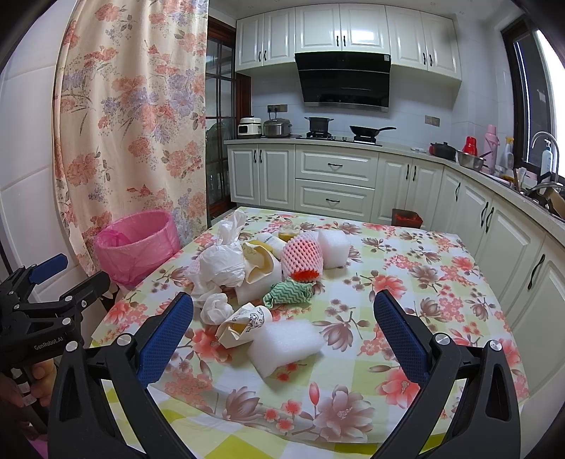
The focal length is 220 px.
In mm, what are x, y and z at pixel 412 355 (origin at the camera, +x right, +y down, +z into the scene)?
(53, 50, 68)

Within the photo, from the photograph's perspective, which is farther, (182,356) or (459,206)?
(459,206)

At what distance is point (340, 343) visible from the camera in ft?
0.946

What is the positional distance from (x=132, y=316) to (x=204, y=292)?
163 millimetres

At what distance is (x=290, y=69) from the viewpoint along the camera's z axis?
1.854 metres

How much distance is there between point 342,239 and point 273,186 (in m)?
1.739

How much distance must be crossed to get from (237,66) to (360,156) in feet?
5.455

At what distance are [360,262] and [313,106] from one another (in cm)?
218.1

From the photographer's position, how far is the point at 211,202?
92.23 inches

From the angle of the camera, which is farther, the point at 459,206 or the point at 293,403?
the point at 459,206

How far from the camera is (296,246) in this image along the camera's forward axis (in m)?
0.412

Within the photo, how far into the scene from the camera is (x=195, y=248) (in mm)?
531

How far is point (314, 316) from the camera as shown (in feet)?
1.110

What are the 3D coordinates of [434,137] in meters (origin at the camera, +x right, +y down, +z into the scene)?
(1.568, -0.994, 1.702)

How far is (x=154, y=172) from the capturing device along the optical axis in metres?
0.639

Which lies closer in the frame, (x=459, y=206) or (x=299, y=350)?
(x=299, y=350)

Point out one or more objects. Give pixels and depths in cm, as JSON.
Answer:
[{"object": "paper cup", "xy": [243, 324], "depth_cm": 26.4}]

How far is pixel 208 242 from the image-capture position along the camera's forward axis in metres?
0.563
